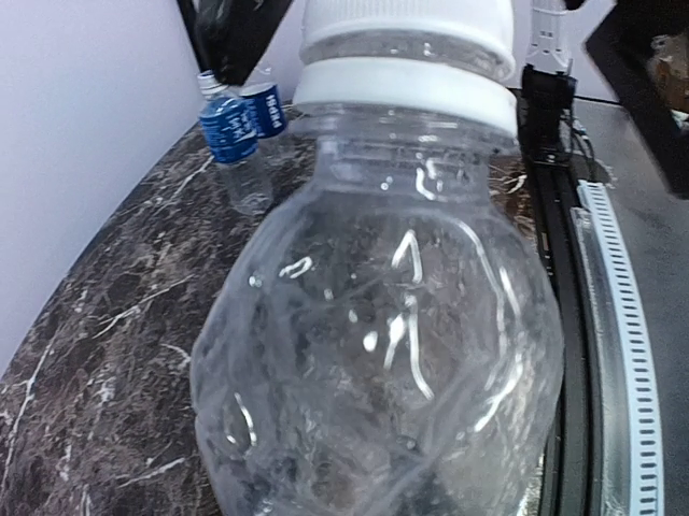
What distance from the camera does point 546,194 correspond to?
17.88 inches

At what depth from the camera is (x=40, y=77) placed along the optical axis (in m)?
0.430

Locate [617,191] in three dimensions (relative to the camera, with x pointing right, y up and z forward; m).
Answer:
(0.420, 0.101, 0.434)

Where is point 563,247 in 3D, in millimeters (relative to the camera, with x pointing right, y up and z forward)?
(276, 14, 389)

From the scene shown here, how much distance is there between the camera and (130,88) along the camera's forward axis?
2.071 ft

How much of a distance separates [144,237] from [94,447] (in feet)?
1.103

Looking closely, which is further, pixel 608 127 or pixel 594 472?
pixel 608 127

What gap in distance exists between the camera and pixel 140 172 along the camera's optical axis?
0.701 m

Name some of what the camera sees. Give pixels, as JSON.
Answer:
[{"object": "plain clear bottle", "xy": [377, 354]}]

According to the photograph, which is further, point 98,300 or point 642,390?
point 98,300

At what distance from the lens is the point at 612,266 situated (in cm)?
35.5

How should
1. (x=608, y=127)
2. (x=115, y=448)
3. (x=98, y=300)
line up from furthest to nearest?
1. (x=608, y=127)
2. (x=98, y=300)
3. (x=115, y=448)

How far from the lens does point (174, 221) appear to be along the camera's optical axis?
54.9 centimetres

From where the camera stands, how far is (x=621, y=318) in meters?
0.310

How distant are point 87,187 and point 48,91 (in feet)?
0.644

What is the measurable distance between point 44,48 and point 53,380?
53.6 centimetres

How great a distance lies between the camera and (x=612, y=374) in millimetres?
276

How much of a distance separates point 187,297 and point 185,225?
5.92 inches
